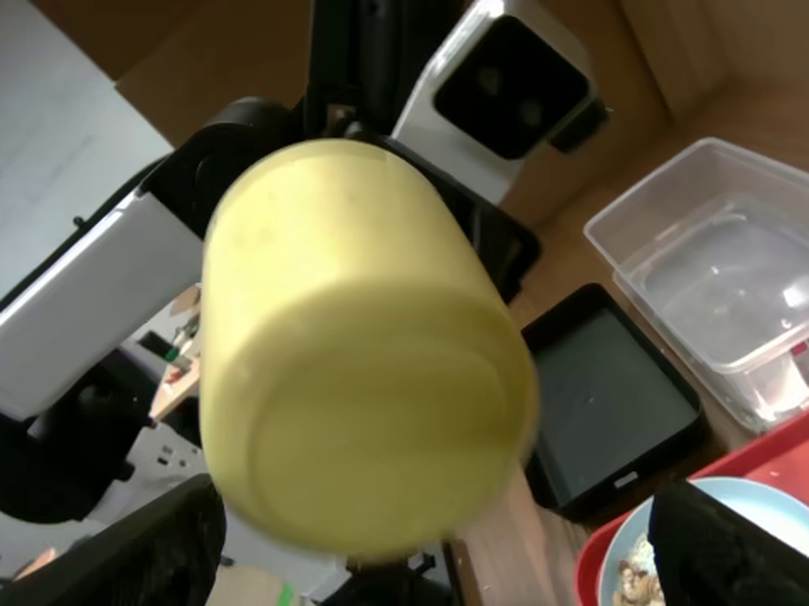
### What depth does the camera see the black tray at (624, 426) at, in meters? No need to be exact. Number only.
0.57

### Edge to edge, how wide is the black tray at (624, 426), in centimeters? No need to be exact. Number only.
17

